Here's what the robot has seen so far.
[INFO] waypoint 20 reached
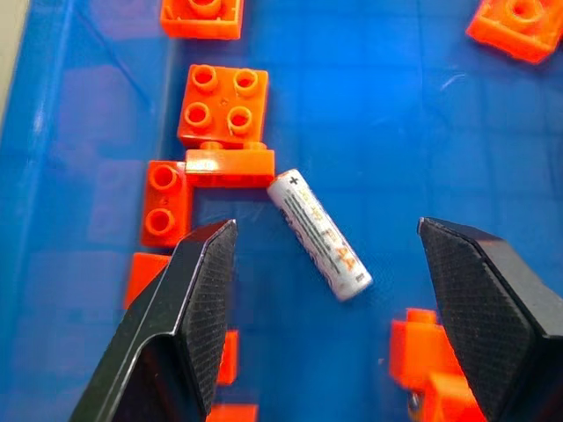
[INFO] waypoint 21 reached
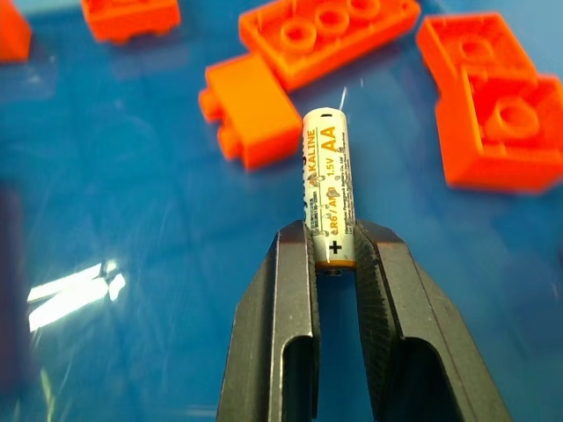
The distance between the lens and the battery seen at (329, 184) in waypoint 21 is 10.1 centimetres.
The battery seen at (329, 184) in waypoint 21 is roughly 1.4 centimetres across.
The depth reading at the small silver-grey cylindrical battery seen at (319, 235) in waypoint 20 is 12.3 centimetres.
